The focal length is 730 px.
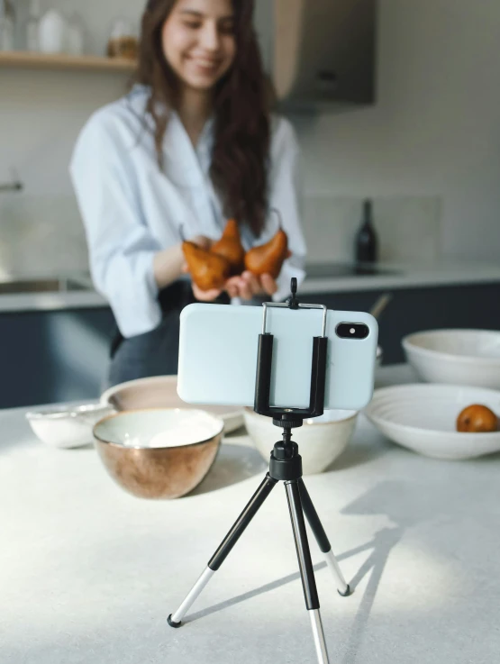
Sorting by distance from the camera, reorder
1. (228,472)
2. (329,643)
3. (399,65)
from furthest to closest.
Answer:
1. (399,65)
2. (228,472)
3. (329,643)

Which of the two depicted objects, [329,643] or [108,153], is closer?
[329,643]

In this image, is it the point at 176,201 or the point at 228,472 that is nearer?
the point at 228,472

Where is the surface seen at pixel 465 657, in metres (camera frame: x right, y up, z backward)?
(0.16, -0.24, -0.53)

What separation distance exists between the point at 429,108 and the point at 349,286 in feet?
4.46

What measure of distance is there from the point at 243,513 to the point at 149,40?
4.79ft

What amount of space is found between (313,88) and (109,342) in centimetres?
127

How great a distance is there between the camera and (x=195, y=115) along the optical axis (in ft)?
6.19

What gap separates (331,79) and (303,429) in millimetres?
2260

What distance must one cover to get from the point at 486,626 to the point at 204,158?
150 centimetres

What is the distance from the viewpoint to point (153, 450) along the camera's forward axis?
759 mm

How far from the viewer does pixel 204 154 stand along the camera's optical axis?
1.88 metres

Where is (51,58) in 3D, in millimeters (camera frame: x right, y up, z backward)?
(-667, 921, -2465)

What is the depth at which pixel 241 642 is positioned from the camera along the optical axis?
548 millimetres

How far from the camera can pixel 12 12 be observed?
8.08 feet

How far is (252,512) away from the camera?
55 cm

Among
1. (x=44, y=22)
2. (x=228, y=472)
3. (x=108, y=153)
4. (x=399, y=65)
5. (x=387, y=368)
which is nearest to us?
(x=228, y=472)

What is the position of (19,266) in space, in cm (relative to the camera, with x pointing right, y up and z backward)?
(-87, 25, -277)

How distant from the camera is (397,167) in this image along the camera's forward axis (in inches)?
137

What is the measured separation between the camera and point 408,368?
4.83 feet

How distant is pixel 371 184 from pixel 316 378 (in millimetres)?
3043

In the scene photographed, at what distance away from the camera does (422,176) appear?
3.53 meters

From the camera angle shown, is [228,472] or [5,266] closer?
[228,472]
